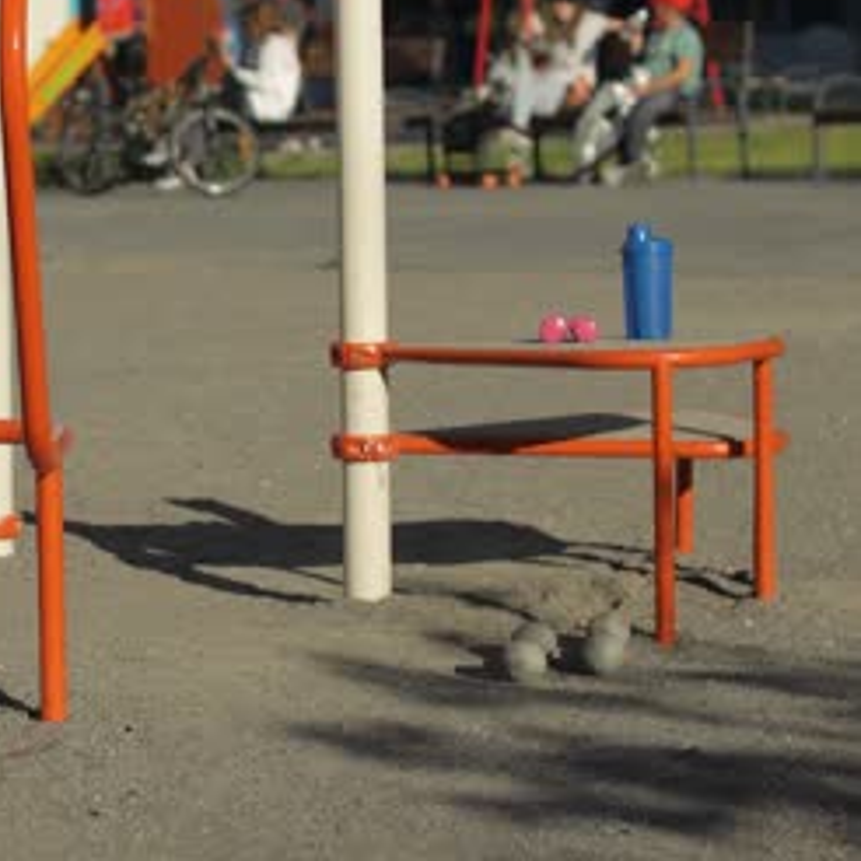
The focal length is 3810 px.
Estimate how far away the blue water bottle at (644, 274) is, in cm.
954.7
